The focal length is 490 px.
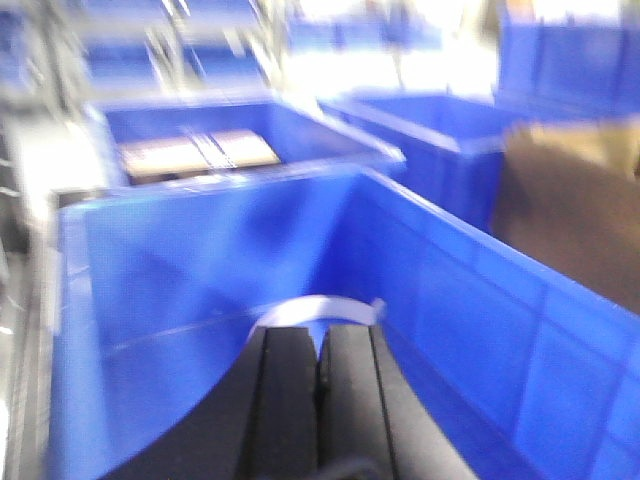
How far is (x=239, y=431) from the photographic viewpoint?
80mm

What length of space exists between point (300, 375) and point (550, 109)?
3.586ft

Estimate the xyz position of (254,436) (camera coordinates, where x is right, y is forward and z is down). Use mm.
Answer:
(-9, 82, 36)

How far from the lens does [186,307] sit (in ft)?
1.82

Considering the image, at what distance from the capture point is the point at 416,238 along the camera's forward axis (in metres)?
0.50

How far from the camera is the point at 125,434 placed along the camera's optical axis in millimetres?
440

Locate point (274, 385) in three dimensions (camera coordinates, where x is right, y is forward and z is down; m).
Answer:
(-0.007, 0.097, 0.033)

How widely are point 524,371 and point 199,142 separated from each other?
0.74 metres

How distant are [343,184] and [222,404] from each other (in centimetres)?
49.7

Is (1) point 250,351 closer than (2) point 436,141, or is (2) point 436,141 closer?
(1) point 250,351

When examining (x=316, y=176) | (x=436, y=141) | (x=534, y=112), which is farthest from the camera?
(x=534, y=112)

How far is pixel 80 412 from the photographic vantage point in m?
0.24

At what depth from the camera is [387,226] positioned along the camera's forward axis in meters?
0.56

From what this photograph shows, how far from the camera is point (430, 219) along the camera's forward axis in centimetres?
47.6

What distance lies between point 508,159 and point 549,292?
14.23 inches

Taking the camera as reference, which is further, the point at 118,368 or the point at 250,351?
the point at 118,368

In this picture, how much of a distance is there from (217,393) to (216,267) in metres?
0.47

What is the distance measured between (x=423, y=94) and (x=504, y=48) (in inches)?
9.23

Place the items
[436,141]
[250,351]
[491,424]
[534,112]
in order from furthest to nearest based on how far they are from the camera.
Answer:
[534,112] > [436,141] > [491,424] > [250,351]

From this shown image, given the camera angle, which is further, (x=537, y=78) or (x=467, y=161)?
(x=537, y=78)

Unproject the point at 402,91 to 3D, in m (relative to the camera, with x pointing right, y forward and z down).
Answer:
(0.196, 1.051, -0.266)

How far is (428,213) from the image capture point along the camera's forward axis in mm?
477

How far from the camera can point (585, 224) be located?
0.58 metres
